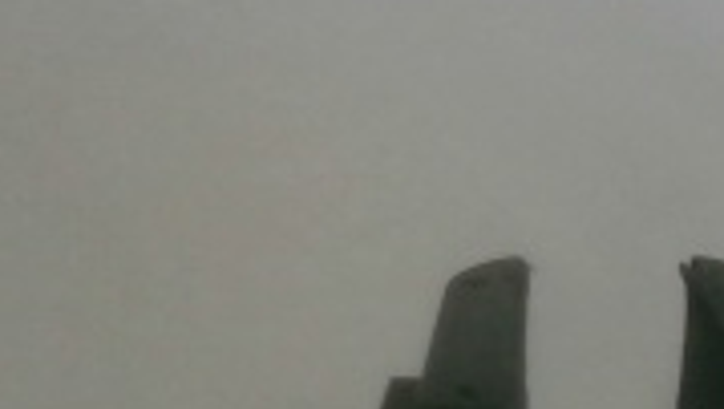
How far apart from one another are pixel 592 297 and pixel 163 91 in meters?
0.12

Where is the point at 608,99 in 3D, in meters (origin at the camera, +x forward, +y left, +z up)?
(0.209, -0.060, 0.026)

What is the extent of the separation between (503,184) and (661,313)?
4.8 centimetres

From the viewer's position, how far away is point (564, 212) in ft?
0.64

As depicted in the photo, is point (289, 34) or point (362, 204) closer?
point (362, 204)

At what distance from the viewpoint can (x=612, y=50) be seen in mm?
216

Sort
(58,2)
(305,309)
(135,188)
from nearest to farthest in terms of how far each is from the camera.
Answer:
(305,309)
(135,188)
(58,2)

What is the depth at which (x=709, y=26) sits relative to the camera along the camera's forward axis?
21.4 cm

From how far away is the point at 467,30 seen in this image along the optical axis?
22.9 centimetres

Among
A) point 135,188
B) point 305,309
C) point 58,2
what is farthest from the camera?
point 58,2

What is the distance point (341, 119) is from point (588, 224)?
67 mm

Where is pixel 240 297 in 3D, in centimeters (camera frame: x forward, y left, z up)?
(20.2, 2.6, -2.1)

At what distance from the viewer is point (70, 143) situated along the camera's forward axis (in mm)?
237

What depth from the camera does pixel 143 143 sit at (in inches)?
9.13

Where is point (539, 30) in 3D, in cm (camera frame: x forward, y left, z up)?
(22.4, -4.6, 4.4)

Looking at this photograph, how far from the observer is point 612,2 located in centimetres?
22.4

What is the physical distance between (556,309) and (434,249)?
0.102 feet

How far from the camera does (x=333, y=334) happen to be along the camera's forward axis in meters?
0.19

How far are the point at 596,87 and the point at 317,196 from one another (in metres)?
0.07

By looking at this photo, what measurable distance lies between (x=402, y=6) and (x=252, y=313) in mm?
92

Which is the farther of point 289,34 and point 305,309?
point 289,34

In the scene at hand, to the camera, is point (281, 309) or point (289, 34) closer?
point (281, 309)

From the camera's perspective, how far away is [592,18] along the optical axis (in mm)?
223
